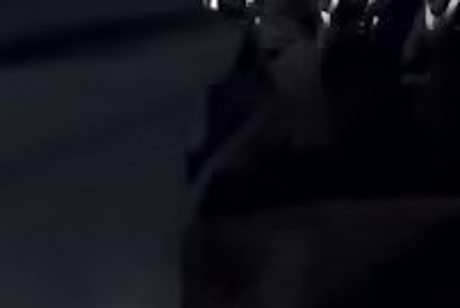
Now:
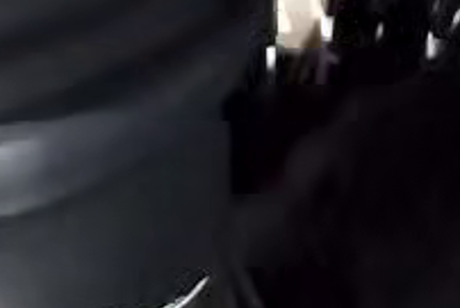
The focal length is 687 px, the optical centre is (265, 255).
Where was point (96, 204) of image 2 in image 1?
on the gripper
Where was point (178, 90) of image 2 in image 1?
on the gripper
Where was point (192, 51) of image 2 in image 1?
on the gripper
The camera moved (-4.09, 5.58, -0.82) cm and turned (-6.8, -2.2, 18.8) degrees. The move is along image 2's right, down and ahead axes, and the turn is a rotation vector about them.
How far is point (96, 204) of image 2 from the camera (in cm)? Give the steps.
Match in image 1: it moves with the camera, so can't triangulate
Depth: about 6.5 cm
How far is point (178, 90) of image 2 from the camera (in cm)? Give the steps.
Match in image 1: it moves with the camera, so can't triangulate
Depth: about 6.3 cm
